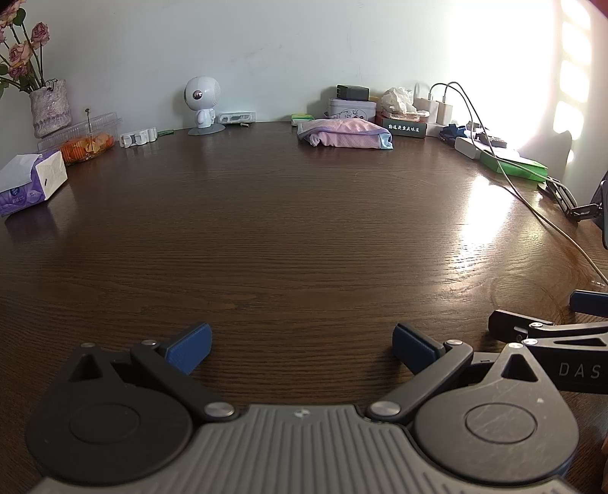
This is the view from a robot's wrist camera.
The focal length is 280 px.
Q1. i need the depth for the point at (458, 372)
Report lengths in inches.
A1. 3.0 inches

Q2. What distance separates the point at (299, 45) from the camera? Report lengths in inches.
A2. 20.5 inches

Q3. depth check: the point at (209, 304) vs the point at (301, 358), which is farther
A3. the point at (209, 304)

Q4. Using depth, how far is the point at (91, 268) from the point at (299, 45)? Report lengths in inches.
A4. 24.3 inches

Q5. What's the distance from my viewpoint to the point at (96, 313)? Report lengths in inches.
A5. 6.4 inches

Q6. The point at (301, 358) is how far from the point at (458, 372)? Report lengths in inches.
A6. 3.5 inches

